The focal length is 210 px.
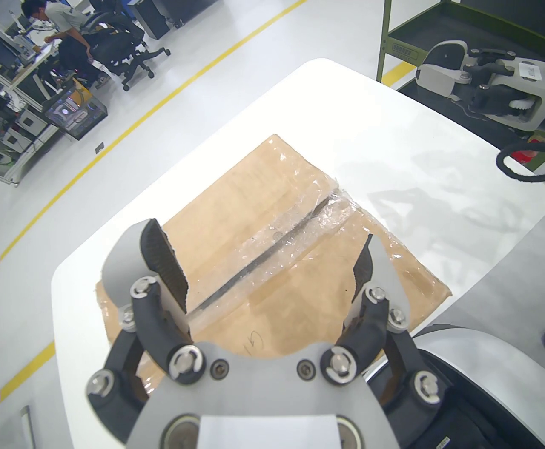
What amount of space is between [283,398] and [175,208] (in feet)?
1.621

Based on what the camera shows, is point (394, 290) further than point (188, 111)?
No

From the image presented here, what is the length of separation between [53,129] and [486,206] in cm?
366.2

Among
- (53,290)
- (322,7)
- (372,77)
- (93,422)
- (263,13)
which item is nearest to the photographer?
(93,422)

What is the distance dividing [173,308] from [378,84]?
1.915 ft

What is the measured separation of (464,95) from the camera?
181 mm

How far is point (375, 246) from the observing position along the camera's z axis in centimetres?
10.7

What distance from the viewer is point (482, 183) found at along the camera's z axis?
12.15 inches

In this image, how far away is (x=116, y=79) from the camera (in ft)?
8.212

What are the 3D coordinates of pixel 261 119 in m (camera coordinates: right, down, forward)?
(-0.010, -0.268, 0.507)

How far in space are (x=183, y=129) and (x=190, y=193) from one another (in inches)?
56.44

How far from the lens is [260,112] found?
51.8 centimetres

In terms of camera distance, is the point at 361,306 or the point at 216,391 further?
the point at 361,306

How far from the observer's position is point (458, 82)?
0.177 metres

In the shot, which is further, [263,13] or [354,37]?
[263,13]

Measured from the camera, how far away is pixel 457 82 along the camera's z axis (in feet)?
0.584

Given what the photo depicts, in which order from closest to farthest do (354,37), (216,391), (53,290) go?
(216,391) → (53,290) → (354,37)

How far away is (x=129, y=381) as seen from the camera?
69mm

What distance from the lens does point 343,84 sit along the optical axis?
0.472 m

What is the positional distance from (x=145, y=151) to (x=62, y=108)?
1.251 metres

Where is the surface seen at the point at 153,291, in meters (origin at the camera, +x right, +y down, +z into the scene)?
(-0.046, 0.027, 0.082)

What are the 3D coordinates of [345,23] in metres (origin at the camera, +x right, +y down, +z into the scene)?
(0.661, -1.681, 1.563)

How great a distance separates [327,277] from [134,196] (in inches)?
67.15
